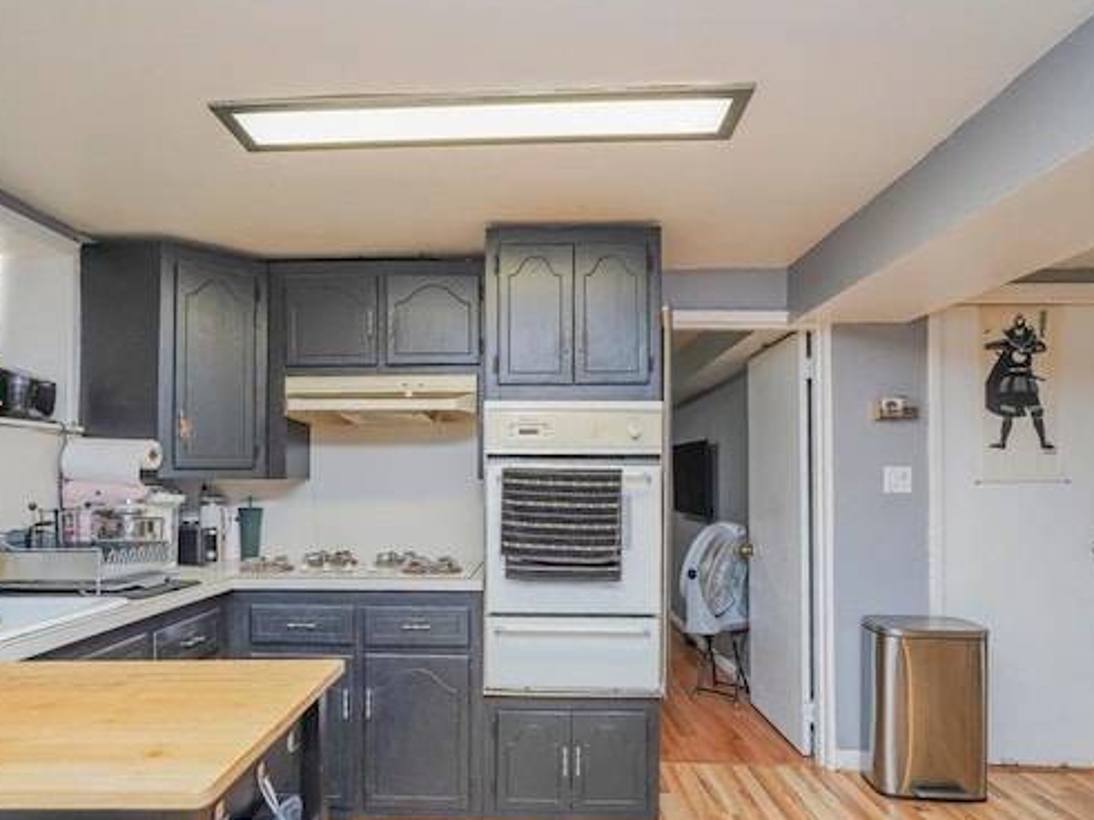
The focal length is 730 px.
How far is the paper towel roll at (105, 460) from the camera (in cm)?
272.9
